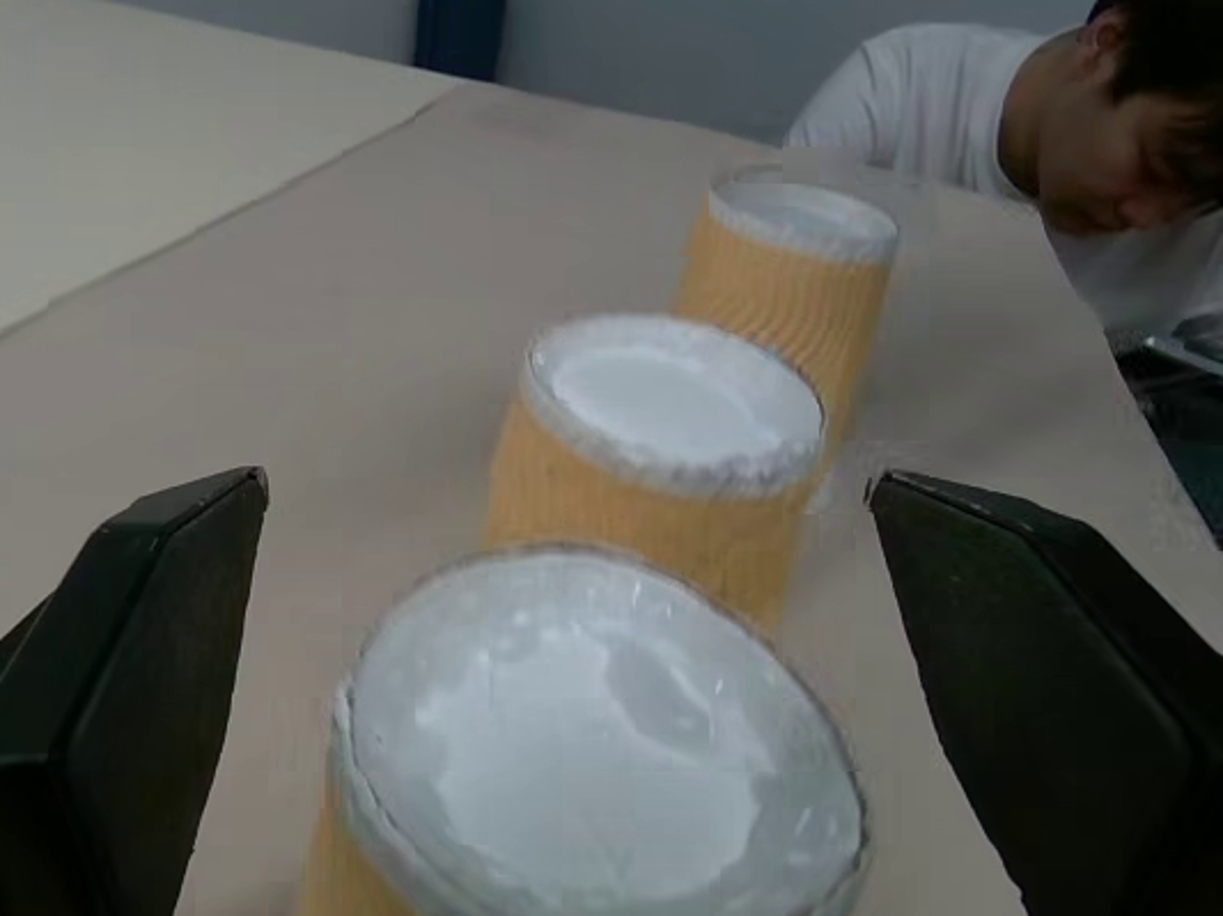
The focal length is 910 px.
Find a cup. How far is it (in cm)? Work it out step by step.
Position in the image: (583, 774)
Edges: (332, 757), (854, 778)
Apparent size = √((854 − 332)² + (778 − 757)²) = 522 px
Actual size ≈ 4.9 cm
Distance from the camera = focal length × actual size ÷ apparent size = 910 × 4.9 ÷ 522 = 8.5 cm
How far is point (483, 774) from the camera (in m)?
0.084
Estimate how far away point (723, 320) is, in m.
0.240
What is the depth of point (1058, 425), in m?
0.339
